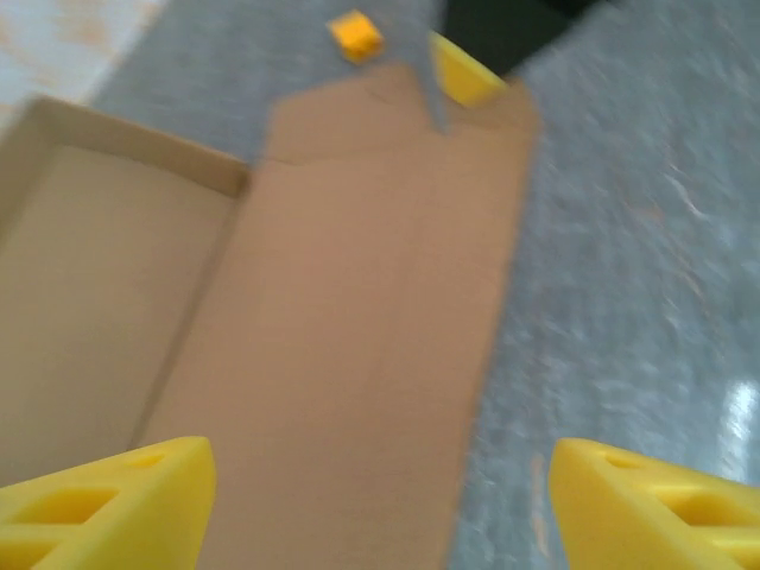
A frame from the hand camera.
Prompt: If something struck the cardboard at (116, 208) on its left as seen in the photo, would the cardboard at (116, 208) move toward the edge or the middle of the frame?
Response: The middle

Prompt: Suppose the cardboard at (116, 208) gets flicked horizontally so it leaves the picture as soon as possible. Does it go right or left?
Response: Left

